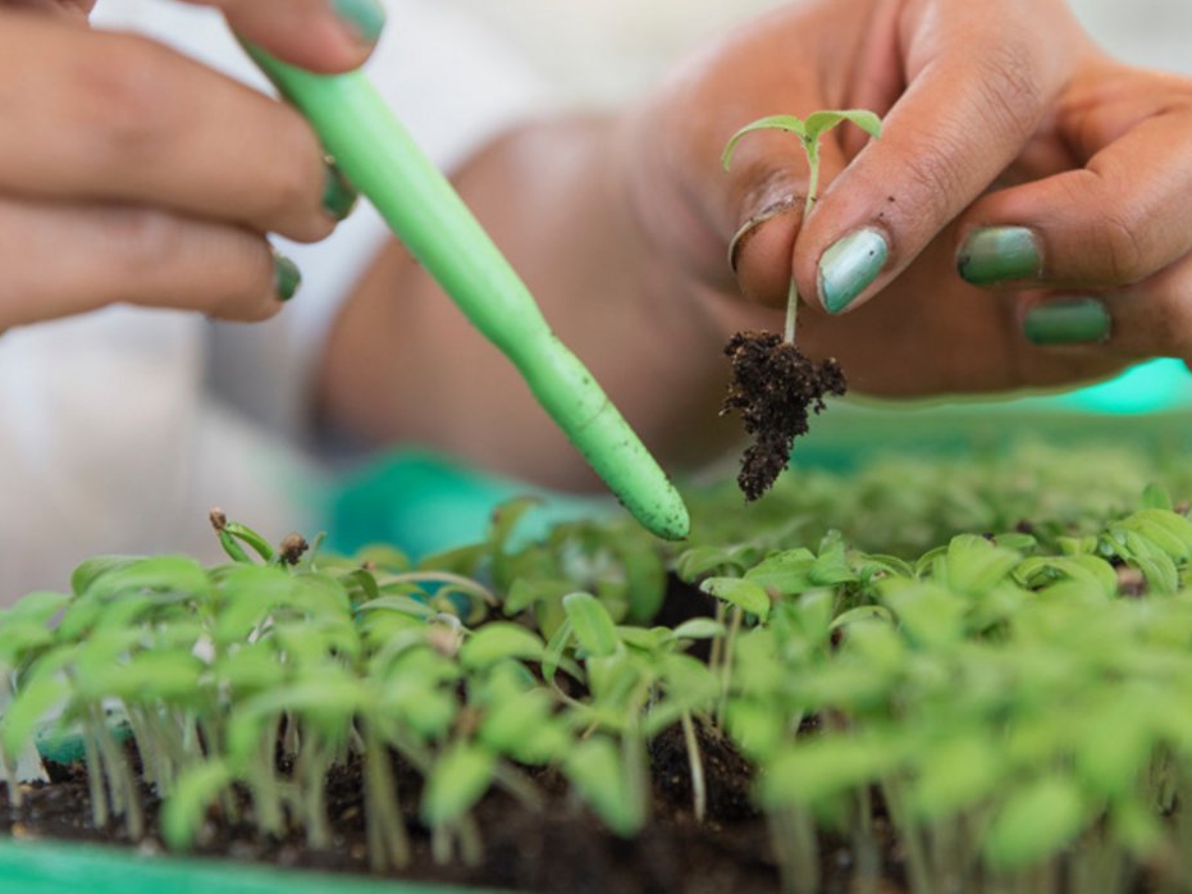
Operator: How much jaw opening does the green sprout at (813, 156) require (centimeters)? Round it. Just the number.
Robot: 3
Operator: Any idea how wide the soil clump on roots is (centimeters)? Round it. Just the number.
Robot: 2
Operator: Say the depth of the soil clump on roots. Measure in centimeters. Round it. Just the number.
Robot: 38
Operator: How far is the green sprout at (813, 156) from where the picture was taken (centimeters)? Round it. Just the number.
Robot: 39
